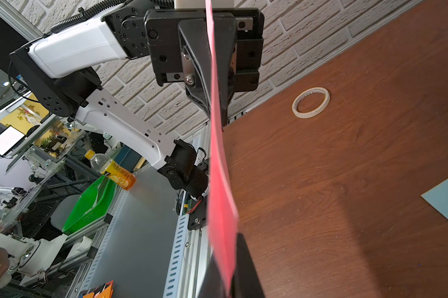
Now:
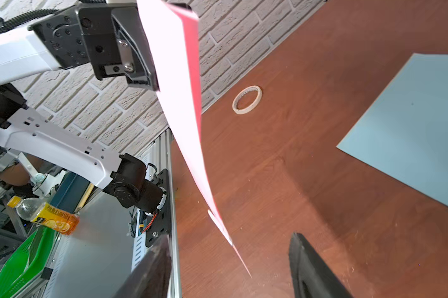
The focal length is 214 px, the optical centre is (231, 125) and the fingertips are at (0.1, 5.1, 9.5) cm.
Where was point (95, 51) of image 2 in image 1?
[159, 60]
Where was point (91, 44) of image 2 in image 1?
[156, 53]
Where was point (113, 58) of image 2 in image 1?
[175, 68]
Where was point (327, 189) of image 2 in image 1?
[396, 245]
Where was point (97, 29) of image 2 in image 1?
[162, 40]
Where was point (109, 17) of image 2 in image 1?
[175, 29]
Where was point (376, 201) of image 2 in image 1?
out of view
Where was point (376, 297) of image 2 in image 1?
out of view
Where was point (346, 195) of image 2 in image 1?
[424, 263]
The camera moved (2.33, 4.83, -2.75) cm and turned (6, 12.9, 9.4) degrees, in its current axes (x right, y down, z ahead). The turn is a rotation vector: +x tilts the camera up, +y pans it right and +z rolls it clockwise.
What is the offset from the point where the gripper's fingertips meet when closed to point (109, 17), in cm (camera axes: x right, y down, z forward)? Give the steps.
Match in image 1: (175, 29)
Lens distortion: small
Corrected for the turn = (175, 29) rotated by (-6, -12.9, -9.4) degrees = (108, 62)
Shift in y = 62 - 17 = 45 px
Pixels from centre = 62 - 125 = -63 px
Depth = (focal length * move down - pixels from centre * move ahead) / shift = (214 * 4.83 - (-63) * (-2.75)) / 45 = (1033.62 - 173.25) / 45 = 860.37 / 45 = 19.1 cm
Right of the camera ~ -11.0 cm
Down from the camera ~ -9.0 cm
Offset = (right, down, depth) - fingertips = (-11.0, -9.0, 19.1) - (0.1, 5.1, 9.5) = (-11.1, -14.1, 9.6) cm
If I closed now, would that point be between the fingertips? no
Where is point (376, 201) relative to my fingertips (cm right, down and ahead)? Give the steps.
Match in image 1: out of view, so can't triangulate
Estimated depth ~ 27.2 cm
Right of the camera ~ 18.5 cm
Down from the camera ~ 9.1 cm
Offset = (right, down, depth) - fingertips = (18.5, 9.1, 27.2) - (0.1, 5.1, 9.5) = (18.4, 4.0, 17.7) cm
If I closed now, would that point be between the fingertips? no
